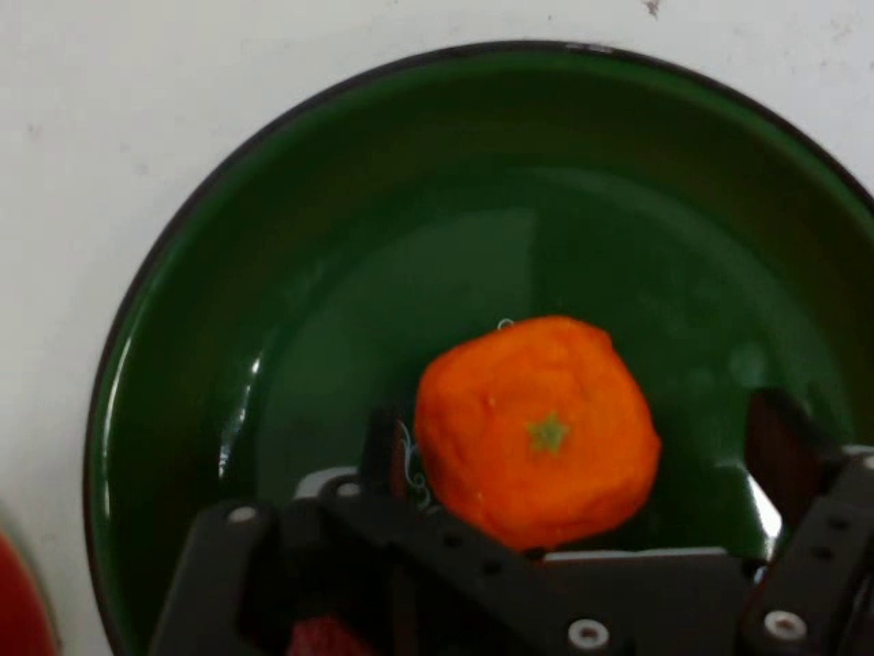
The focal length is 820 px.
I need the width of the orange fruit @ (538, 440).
2.1in.
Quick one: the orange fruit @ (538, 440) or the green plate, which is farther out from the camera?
The green plate.
